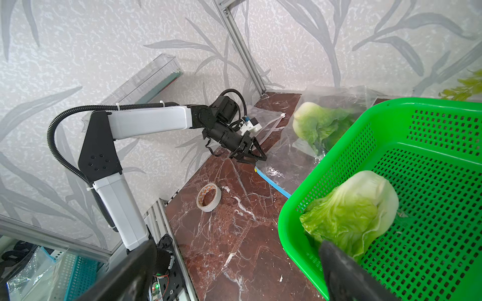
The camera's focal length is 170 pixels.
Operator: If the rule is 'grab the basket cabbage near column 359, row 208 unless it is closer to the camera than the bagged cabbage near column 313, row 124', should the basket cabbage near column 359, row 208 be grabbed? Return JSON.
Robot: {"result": "no"}
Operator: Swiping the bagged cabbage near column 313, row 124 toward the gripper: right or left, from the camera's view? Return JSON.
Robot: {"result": "left"}
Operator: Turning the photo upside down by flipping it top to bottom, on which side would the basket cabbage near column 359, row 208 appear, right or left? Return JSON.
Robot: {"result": "right"}
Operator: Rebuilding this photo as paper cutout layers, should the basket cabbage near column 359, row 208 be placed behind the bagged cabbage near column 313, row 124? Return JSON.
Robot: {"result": "no"}
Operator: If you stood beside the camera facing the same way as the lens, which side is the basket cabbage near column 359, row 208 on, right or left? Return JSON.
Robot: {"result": "right"}
